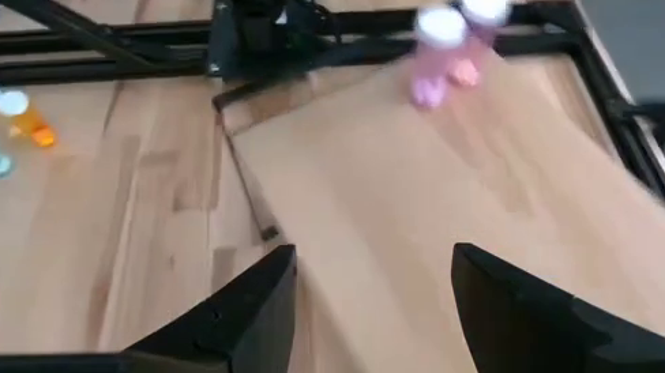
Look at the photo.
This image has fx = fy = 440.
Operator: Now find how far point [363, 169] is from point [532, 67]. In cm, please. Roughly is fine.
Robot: 34 cm.
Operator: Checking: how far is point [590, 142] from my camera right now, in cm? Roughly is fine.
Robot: 27 cm.
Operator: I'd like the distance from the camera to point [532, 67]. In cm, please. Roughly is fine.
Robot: 50 cm.
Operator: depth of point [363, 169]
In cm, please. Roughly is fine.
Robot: 27 cm.
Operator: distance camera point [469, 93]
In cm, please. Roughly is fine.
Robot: 29 cm.
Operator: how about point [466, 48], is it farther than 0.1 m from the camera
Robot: Yes.
